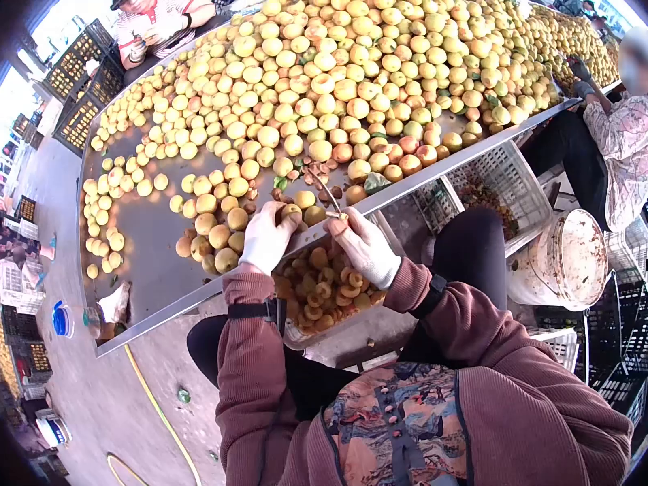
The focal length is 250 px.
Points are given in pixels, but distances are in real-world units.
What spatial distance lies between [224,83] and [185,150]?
20.1 cm

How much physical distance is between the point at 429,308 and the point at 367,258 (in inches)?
4.79

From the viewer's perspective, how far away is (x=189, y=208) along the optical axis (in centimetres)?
49.8

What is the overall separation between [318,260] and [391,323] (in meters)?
0.386

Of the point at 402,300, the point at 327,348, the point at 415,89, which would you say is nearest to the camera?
the point at 402,300

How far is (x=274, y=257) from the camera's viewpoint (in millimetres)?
377

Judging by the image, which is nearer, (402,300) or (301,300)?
(402,300)

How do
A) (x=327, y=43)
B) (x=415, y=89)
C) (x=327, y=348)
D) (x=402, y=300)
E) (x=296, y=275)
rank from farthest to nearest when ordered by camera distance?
1. (x=327, y=348)
2. (x=296, y=275)
3. (x=415, y=89)
4. (x=327, y=43)
5. (x=402, y=300)

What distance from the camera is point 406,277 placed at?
1.071ft

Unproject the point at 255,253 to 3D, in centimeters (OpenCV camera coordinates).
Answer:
(-10.2, 1.6, 36.2)

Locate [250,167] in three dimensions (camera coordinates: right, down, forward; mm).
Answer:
(-163, -163, 514)

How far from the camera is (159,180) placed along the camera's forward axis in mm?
541

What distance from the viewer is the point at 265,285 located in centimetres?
35.6

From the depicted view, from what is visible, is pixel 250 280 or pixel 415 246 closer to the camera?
pixel 250 280

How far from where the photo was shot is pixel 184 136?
21.76 inches

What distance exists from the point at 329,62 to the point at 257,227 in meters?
0.405

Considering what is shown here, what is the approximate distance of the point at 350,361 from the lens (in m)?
0.784

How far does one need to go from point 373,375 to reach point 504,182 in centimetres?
86.6

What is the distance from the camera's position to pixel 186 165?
57.4cm

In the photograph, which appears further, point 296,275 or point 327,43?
point 296,275

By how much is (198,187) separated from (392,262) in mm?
444

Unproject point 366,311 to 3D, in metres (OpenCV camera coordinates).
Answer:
(0.147, 0.241, 0.838)

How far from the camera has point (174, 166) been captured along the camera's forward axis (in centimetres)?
58.7
